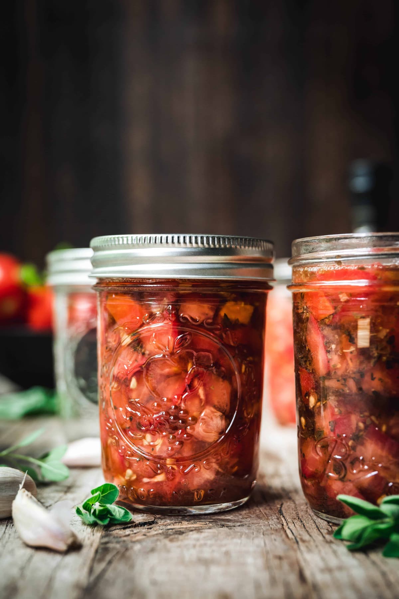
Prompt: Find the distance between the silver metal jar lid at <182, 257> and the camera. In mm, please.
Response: 336 millimetres

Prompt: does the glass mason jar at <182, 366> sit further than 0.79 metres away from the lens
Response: nope

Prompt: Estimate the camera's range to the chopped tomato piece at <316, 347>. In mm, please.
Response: 329 millimetres

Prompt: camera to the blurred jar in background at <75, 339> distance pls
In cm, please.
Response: 46.8 centimetres

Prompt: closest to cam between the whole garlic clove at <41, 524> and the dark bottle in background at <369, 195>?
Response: the whole garlic clove

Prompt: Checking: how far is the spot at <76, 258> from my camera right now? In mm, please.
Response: 444 millimetres

